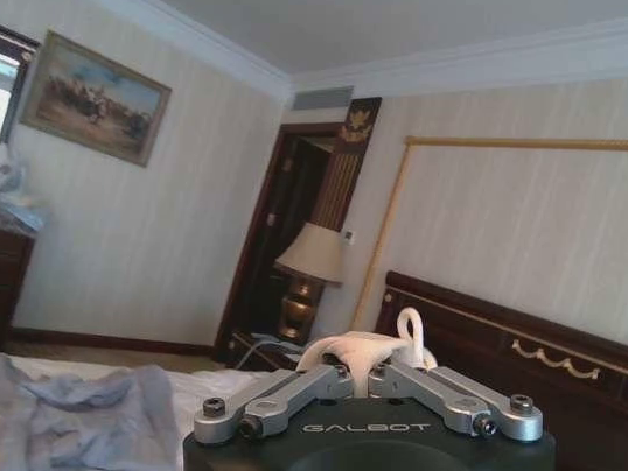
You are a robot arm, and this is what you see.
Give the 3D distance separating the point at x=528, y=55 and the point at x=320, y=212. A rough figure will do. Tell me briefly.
Looks like 5ft.
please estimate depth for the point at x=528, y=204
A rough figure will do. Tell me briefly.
Somewhere near 7ft.
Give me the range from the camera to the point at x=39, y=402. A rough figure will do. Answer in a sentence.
Its depth is about 3ft.
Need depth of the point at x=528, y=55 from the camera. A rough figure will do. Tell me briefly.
Depth: 8ft.
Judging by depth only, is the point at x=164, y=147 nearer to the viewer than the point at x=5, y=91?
nope
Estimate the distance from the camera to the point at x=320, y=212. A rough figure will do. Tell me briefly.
About 11ft from the camera.
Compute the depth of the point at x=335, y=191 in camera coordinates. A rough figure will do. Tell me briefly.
Somewhere near 10ft.
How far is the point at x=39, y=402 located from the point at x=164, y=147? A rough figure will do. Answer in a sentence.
My estimate is 9ft.
